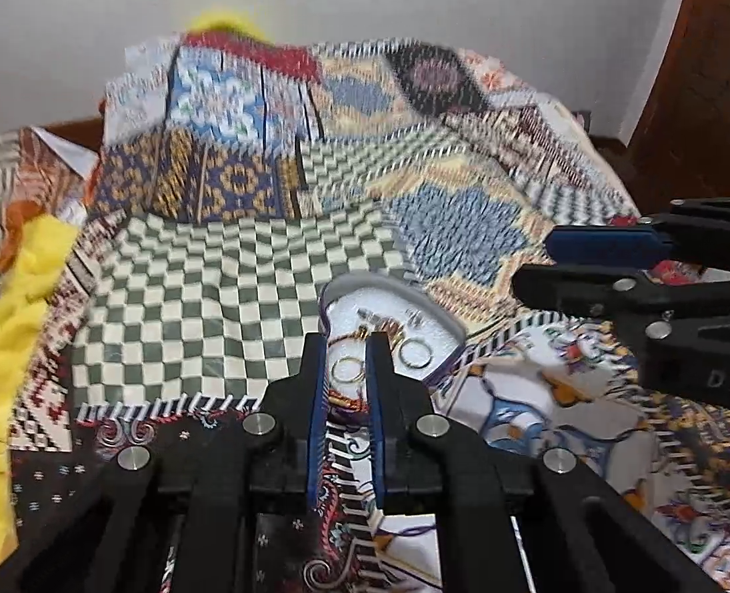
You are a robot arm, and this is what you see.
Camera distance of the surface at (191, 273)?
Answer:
~29.3 cm.
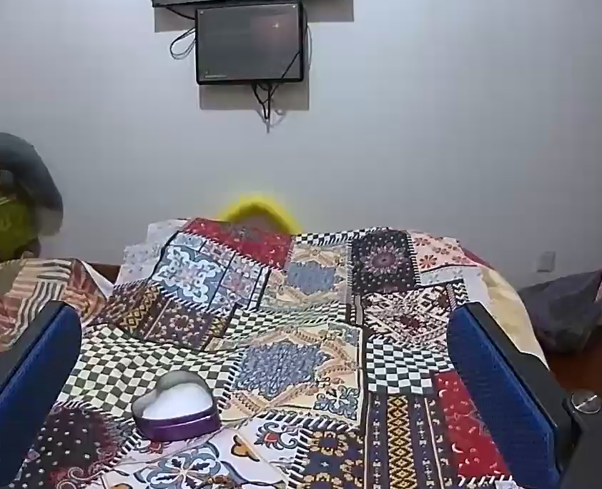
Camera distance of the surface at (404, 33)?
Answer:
~145.3 cm.
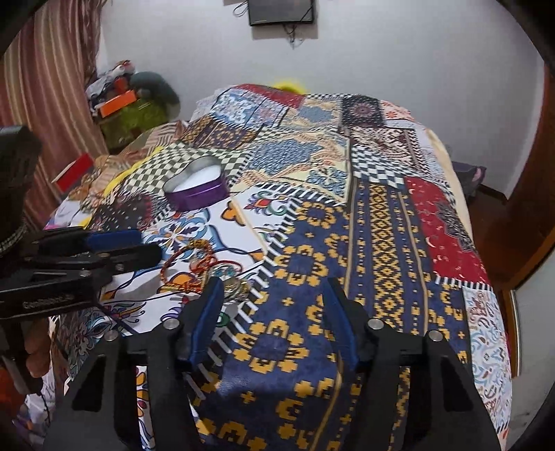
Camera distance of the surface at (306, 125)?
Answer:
~57.3 cm.
